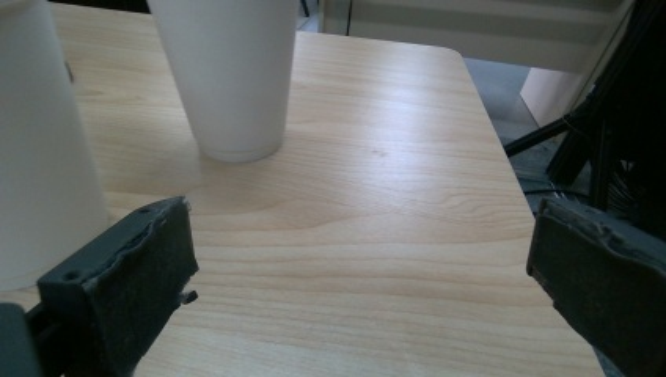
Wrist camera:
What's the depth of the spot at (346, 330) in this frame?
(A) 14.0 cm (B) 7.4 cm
(A) 14.0 cm
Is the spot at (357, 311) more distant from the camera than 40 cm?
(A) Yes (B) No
(B) No
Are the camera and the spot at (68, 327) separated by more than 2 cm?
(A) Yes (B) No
(A) Yes
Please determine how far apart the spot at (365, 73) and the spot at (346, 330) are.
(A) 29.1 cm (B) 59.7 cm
(A) 29.1 cm
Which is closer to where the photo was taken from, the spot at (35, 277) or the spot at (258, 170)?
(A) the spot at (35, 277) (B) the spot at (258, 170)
(A) the spot at (35, 277)
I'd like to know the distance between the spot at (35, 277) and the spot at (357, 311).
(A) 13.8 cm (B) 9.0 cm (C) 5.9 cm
(A) 13.8 cm
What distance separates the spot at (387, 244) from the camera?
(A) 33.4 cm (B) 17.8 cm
(B) 17.8 cm
